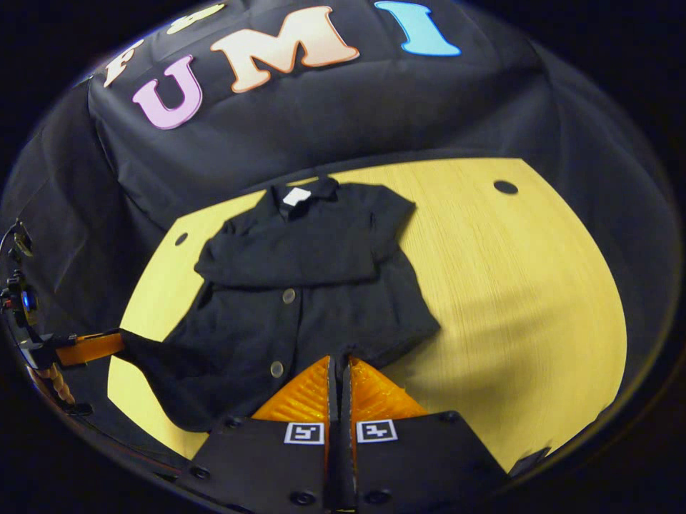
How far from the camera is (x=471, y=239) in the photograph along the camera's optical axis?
1.036ft

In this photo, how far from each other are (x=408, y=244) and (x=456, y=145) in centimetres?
52.7

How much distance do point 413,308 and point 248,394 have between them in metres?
0.229

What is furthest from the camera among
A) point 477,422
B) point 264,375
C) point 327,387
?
point 264,375

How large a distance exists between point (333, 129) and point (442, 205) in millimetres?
414

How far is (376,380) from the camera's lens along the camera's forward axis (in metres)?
0.106

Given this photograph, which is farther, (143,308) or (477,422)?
(143,308)

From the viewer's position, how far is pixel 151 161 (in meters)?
0.580

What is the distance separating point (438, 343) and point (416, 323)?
1.43 inches

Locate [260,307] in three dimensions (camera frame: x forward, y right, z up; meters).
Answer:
(0.308, -0.115, -0.078)

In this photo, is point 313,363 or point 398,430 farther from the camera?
point 313,363

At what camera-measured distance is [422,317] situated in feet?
0.804

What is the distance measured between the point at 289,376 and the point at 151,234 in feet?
3.499

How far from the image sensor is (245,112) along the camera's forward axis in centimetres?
51.4

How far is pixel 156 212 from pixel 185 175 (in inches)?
11.76

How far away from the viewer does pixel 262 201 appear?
0.529m

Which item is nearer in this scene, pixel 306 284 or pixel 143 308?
pixel 306 284

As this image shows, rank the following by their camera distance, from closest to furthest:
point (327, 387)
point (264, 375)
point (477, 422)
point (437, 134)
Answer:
point (327, 387), point (477, 422), point (264, 375), point (437, 134)

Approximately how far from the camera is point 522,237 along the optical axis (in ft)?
0.966

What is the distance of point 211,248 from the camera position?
419 millimetres

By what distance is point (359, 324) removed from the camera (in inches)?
10.19

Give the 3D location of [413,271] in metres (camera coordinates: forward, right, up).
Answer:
(0.293, 0.091, -0.020)

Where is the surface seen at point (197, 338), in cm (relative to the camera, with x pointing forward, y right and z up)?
(28.1, -21.7, -13.3)
